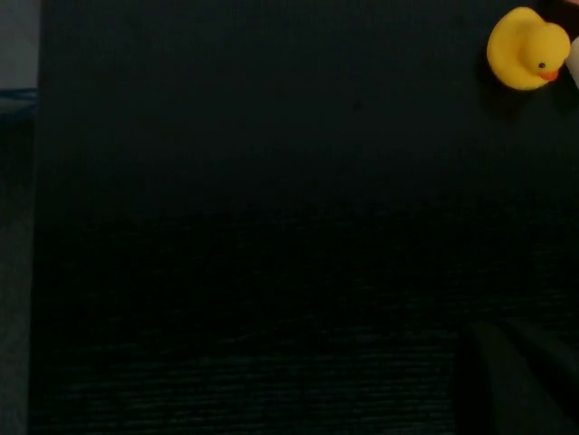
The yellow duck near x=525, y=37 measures 5.7cm across.
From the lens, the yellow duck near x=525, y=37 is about 37.5cm away.
